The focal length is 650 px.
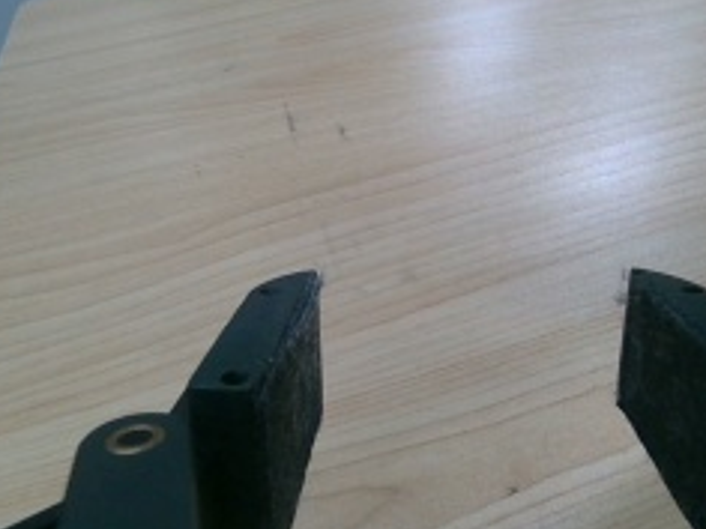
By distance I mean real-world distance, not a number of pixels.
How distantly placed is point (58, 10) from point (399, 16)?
24.2 centimetres

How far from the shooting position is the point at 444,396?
0.567ft

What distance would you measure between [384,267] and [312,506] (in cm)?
8.6

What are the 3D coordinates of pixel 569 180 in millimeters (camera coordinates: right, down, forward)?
(81, -31, 237)

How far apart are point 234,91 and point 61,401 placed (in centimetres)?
19.0

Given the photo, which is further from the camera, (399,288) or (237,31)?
(237,31)

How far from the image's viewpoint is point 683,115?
0.261 meters

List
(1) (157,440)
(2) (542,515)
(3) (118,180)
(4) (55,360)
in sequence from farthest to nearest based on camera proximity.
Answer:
1. (3) (118,180)
2. (4) (55,360)
3. (2) (542,515)
4. (1) (157,440)

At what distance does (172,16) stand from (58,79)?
8.9cm

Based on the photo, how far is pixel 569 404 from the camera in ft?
0.539

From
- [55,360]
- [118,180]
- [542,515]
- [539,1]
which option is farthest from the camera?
[539,1]

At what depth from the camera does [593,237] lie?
0.212 m

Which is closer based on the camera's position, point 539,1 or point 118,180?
point 118,180

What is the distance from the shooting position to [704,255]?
197mm

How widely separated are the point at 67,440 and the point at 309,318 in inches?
4.65

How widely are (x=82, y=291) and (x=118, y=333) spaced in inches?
1.16

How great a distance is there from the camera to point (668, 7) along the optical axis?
34.2 cm

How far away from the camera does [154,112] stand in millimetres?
327

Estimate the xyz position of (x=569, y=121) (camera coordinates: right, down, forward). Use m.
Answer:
(0.092, -0.061, 0.269)

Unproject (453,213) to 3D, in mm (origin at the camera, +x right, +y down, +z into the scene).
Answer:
(36, -18, 233)

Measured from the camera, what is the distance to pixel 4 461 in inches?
7.05

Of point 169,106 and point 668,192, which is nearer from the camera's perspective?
point 668,192

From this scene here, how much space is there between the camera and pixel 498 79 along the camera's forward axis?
1.001 ft
